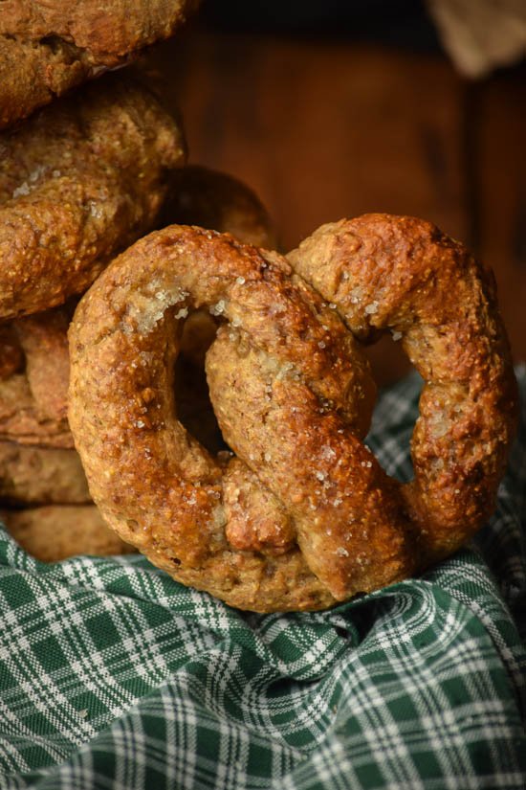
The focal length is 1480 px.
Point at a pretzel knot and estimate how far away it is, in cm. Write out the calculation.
Position in the image: (292, 406)
Endpoints: (70, 421), (514, 395)
Size in pixels = √((514 - 70)² + (421 - 395)²) = 445 px
Actual size ≈ 11.0 cm
Depth = focal length · actual size / size in pixels = 1480 · 11.0 / 445 = 36.6 cm
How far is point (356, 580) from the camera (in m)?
0.371
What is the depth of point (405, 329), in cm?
37.7
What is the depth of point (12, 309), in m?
0.374
